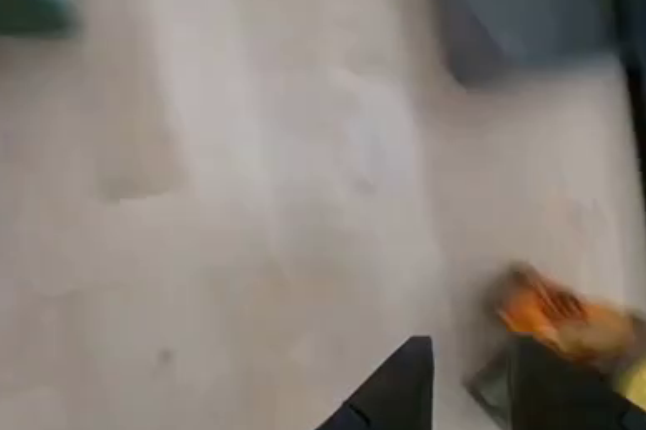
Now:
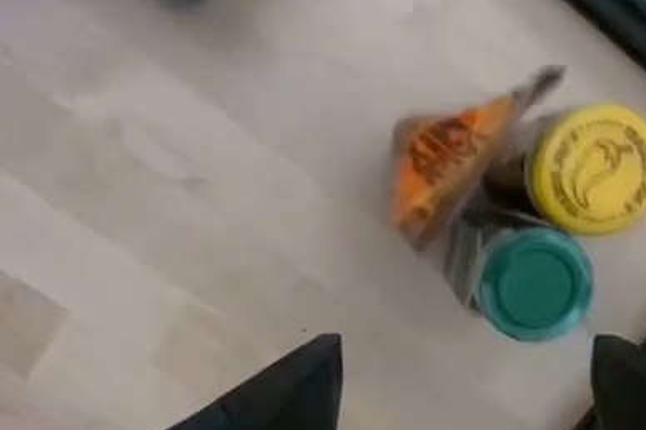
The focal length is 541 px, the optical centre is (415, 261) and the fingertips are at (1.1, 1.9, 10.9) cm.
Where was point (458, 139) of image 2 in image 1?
[576, 313]
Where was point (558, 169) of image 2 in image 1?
[640, 389]
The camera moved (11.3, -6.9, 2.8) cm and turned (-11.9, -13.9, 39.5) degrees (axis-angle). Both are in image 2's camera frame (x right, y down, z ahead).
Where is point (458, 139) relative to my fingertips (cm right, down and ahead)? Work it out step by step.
Same point in image 1: (576, 313)
Lens distortion: small
Without the rotation = (576, 313) rotated by (11.9, 13.9, -39.5) degrees = (684, 30)
Disparity in x = 684 - 458 = 226 px
Pixels from centre = 684 - 415 = 269 px
Depth = (focal length * move right - pixels from centre * move ahead) / disparity = (541 * 11.3 - 269 * 2.8) / 226 = (6113.3 - 753.2) / 226 = 5360.1 / 226 = 23.7 cm
Right of the camera = (x - centre x) * depth / focal length = (458 - 415) * 23.7 / 541 = 1.9 cm
Down from the camera = (y - centre y) * depth / focal length = (139 - 261) * 23.7 / 541 = -5.3 cm
Offset = (right, down, depth) - fingertips = (1.9, -5.3, 23.7) - (1.1, 1.9, 10.9) = (0.8, -7.2, 12.8) cm
Between the fingers? no
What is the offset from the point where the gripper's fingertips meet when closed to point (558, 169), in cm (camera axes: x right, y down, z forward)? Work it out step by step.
Same point in image 1: (640, 389)
Lens distortion: small
Without the rotation = (640, 389) rotated by (11.9, 13.9, -39.5) degrees = (803, 47)
Disparity in x = 803 - 558 = 245 px
Pixels from centre = 803 - 415 = 388 px
Depth = (focal length * move right - pixels from centre * move ahead) / disparity = (541 * 11.3 - 388 * 2.8) / 245 = (6113.3 - 1086.4) / 245 = 5026.9 / 245 = 20.5 cm
Right of the camera = (x - centre x) * depth / focal length = (558 - 415) * 20.5 / 541 = 5.4 cm
Down from the camera = (y - centre y) * depth / focal length = (169 - 261) * 20.5 / 541 = -3.5 cm
Offset = (right, down, depth) - fingertips = (5.4, -3.5, 20.5) - (1.1, 1.9, 10.9) = (4.3, -5.4, 9.6) cm
Between the fingers? no
